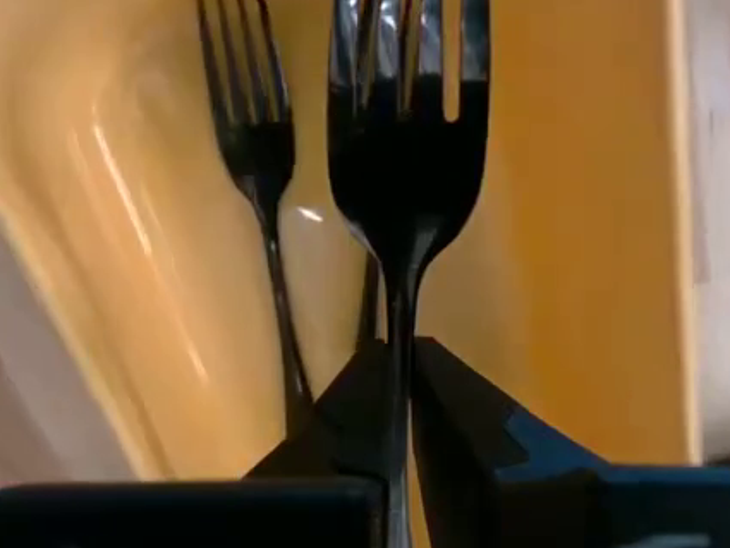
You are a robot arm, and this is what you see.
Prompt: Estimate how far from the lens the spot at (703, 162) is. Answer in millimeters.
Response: Roughly 195 mm from the viewpoint.

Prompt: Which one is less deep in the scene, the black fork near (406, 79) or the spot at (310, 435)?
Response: The spot at (310, 435), I think.

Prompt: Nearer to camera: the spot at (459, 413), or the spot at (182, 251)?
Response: Pretty sure it's the spot at (459, 413).

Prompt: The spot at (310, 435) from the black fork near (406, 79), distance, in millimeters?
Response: I'd say 66 mm.

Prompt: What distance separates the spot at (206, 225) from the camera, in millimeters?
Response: About 181 mm from the camera.

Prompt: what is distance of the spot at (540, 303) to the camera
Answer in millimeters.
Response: 196 mm or so.

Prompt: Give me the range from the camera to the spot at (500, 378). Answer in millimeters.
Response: Its depth is about 211 mm.

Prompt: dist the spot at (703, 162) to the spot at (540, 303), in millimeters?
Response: I get 74 mm.

